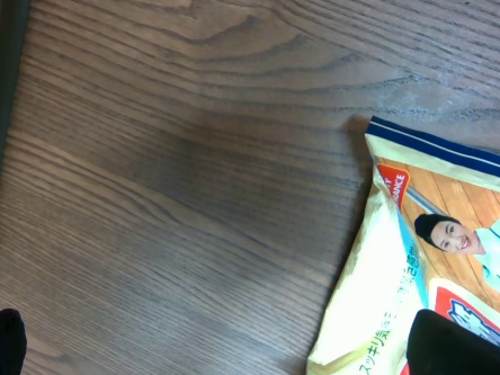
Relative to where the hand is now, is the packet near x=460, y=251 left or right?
Right.

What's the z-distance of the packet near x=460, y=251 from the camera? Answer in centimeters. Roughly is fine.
21 cm.

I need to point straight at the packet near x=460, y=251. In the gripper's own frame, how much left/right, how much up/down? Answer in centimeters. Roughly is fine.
14 cm right, then 5 cm down.

